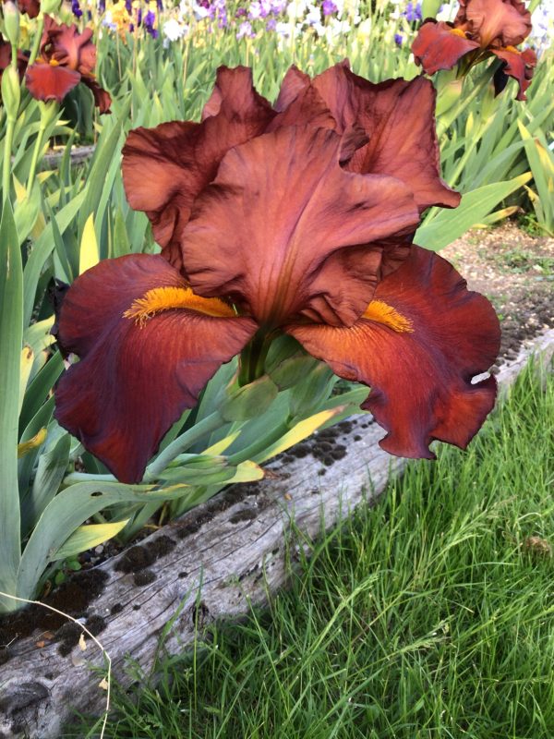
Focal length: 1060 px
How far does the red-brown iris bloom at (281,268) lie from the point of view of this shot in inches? approx. 13.9 inches
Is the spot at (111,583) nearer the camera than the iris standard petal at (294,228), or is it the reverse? the iris standard petal at (294,228)
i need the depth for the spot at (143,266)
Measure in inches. approx. 15.1 inches
